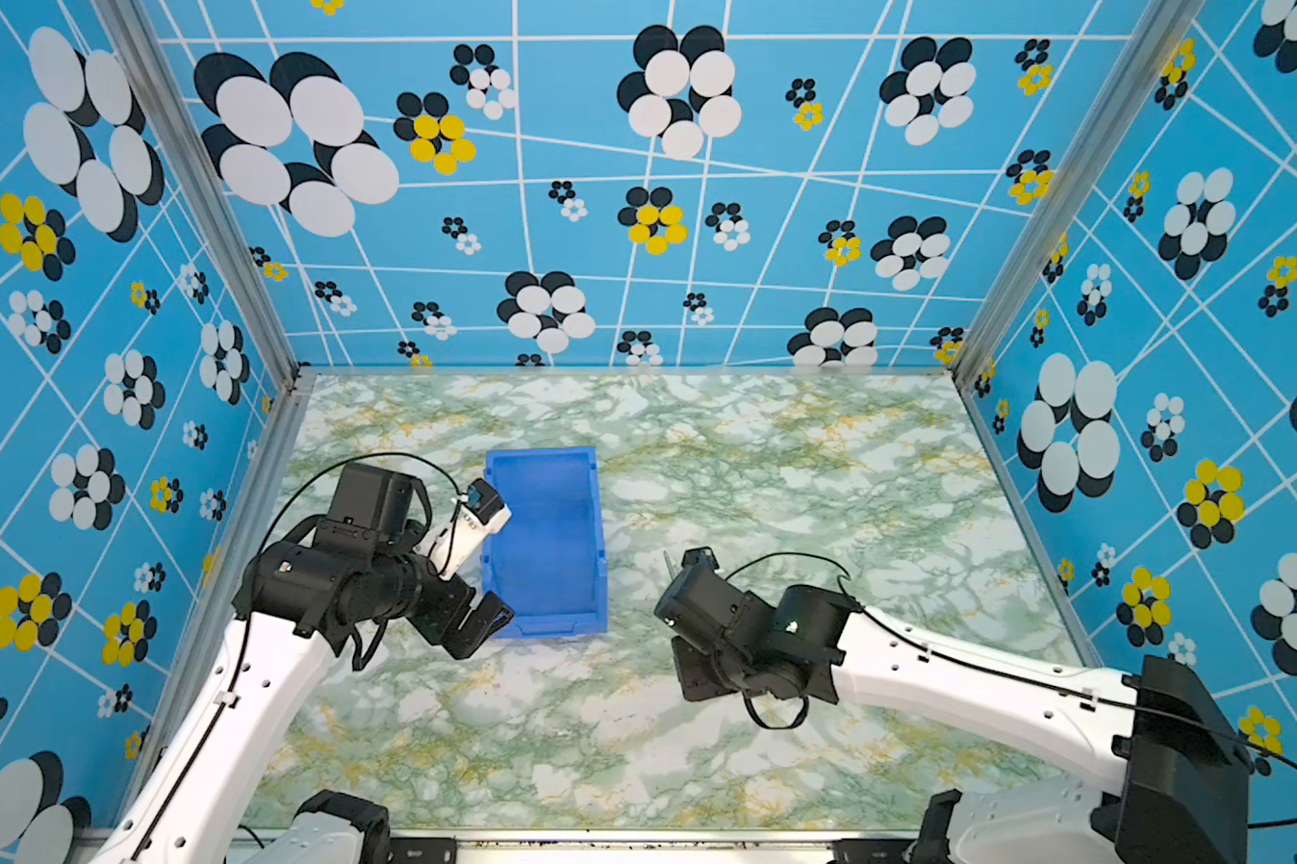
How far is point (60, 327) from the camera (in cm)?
74.5
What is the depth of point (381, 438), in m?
1.139
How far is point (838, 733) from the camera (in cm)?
84.5
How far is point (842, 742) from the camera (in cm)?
83.9
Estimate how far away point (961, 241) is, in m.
1.066
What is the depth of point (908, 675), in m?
0.502
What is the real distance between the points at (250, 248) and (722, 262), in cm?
72.4
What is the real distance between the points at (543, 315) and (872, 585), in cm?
65.2
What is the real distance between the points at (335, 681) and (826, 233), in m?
0.929
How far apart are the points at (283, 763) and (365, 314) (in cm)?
68.0
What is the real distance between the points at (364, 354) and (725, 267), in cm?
63.7
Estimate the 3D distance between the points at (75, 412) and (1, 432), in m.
0.091
